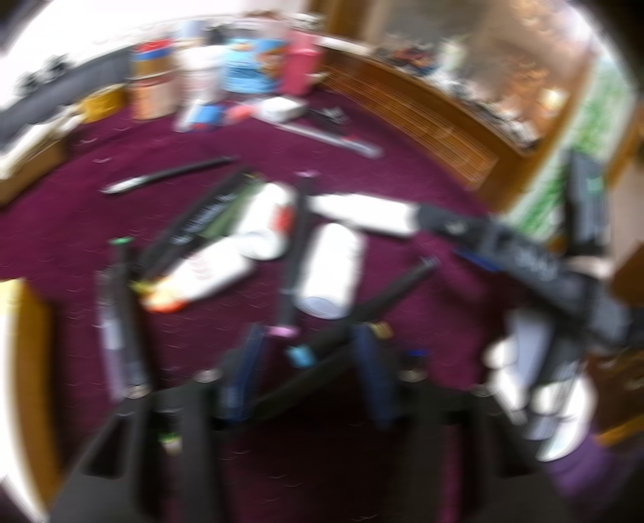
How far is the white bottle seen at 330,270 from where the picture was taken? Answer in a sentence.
The depth is 6.1 inches.

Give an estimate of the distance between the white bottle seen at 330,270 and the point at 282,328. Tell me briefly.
Just about 1.8 inches.

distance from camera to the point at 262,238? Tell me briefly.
Around 6.5 inches.

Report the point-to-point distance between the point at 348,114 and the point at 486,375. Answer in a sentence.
I get 17.2 inches.

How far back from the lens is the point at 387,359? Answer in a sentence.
I'd say 3.5 inches.

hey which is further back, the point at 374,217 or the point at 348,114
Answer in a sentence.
It's the point at 348,114.

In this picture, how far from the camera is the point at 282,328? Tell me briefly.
Looks like 5.7 inches.

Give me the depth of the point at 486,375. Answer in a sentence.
It's roughly 6.3 inches from the lens.

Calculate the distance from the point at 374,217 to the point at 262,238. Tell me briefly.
approx 4.0 inches

